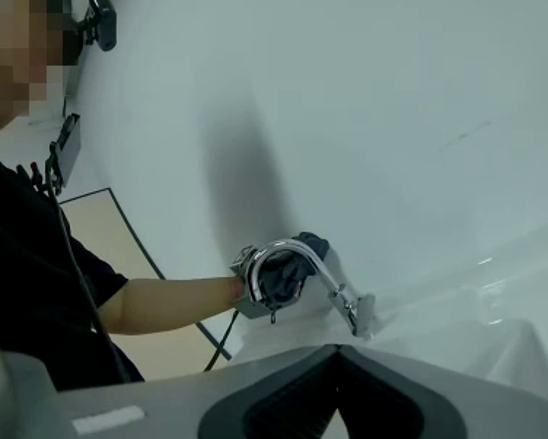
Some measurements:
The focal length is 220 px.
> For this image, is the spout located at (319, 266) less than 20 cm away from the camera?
No
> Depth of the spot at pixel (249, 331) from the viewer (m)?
0.759 m
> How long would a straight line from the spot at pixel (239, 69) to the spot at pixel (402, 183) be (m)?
0.462 m
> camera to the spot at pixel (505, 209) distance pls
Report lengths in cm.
23.3 cm
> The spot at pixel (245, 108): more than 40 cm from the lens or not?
Yes
